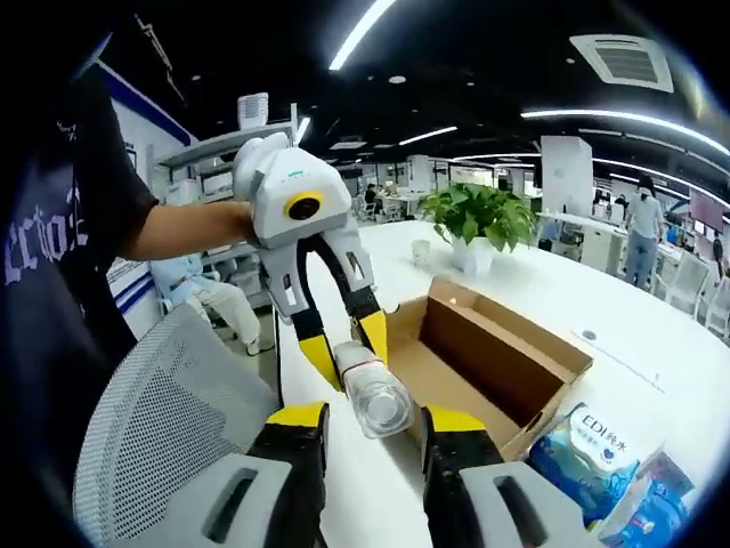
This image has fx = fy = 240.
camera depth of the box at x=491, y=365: 31.0cm.
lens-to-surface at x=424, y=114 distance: 364.1cm.
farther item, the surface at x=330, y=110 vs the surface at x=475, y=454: The surface at x=330, y=110.
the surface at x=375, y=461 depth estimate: 23.8cm.
